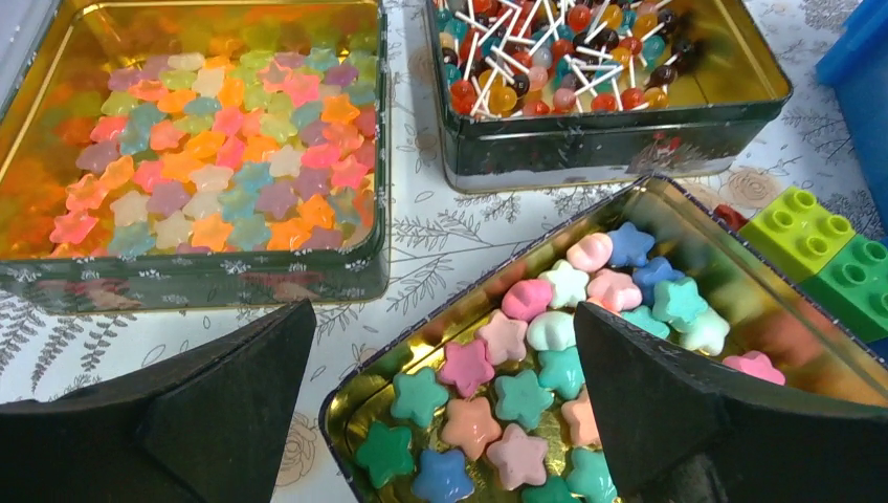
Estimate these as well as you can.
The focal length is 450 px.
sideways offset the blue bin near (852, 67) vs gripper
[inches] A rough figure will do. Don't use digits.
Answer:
Right by ten inches.
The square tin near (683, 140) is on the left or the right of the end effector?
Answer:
Right.
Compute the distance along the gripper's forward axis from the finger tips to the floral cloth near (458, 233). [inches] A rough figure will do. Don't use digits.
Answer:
Three inches.
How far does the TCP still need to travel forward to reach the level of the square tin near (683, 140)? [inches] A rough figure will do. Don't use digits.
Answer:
Four inches.
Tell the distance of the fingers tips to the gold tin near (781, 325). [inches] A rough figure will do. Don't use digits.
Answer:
Six inches.
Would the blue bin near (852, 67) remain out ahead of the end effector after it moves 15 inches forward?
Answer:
No.
